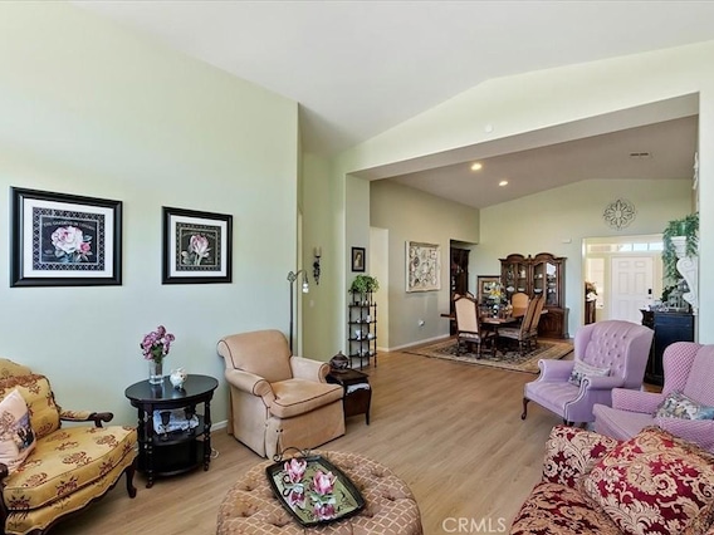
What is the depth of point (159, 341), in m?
3.018
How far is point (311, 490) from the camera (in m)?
1.752
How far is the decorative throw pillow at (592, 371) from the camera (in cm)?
364.5
